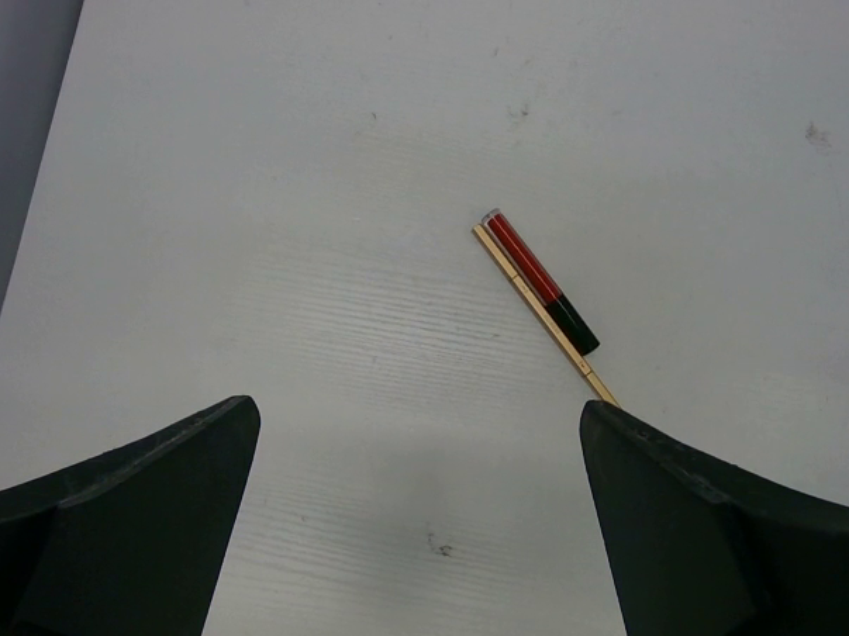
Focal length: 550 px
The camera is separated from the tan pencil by 33 centimetres.
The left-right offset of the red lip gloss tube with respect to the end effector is 8 centimetres to the right.
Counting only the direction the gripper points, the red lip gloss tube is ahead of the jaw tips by 14 centimetres.
